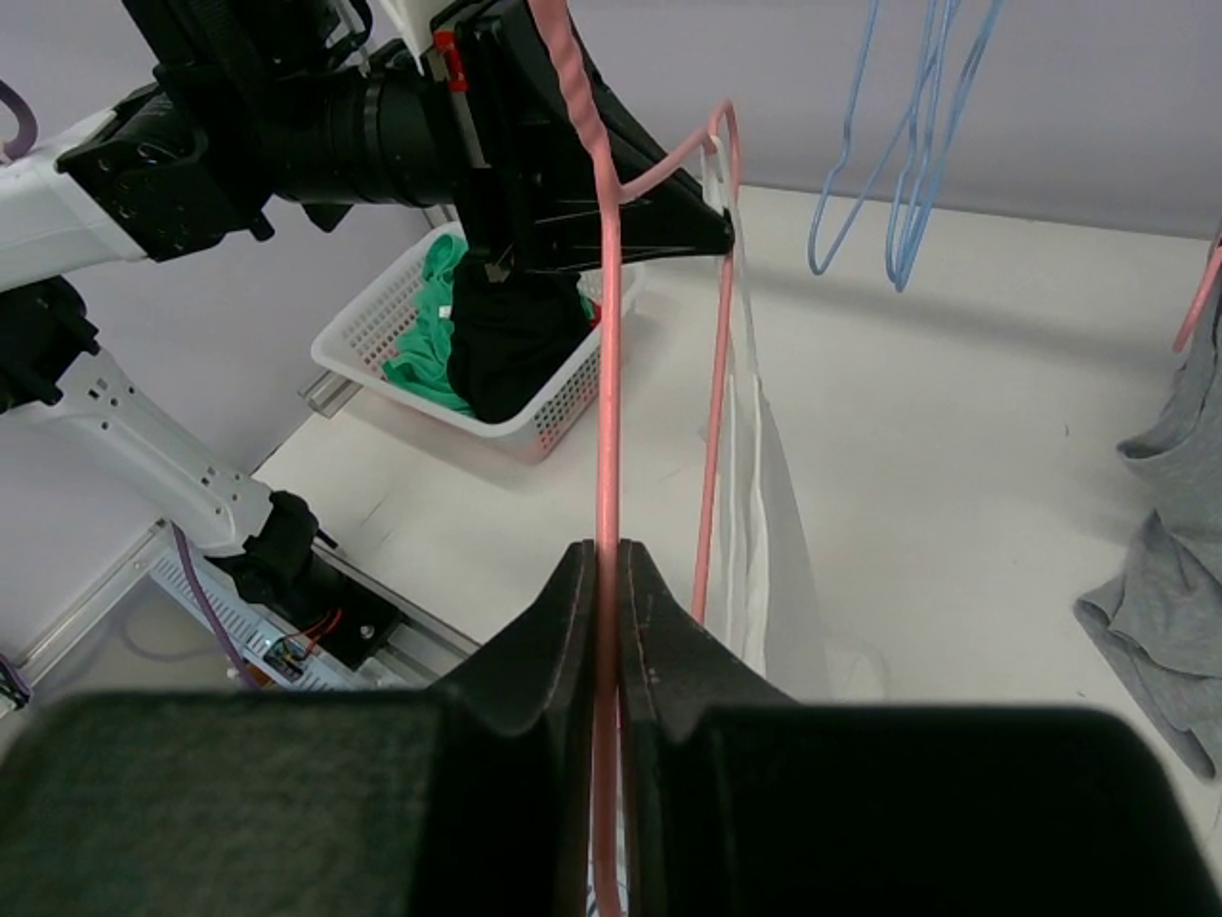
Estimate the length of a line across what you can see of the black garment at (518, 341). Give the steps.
Real size: about 12.3 cm
Endpoints: (453, 337), (575, 346)
Size in pixels = sqrt((575 - 453)^2 + (346 - 337)^2) = 122 px
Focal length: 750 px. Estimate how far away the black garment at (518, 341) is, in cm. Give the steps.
Distance = focal length * real size / size in pixels = 750 * 12.3 / 122 = 75.6 cm
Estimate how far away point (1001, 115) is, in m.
0.80
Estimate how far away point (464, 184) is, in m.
0.29
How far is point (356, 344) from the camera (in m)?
0.91
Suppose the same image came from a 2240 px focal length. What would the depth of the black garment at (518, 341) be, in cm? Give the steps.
Distance = focal length * real size / size in pixels = 2240 * 12.3 / 122 = 225.8 cm
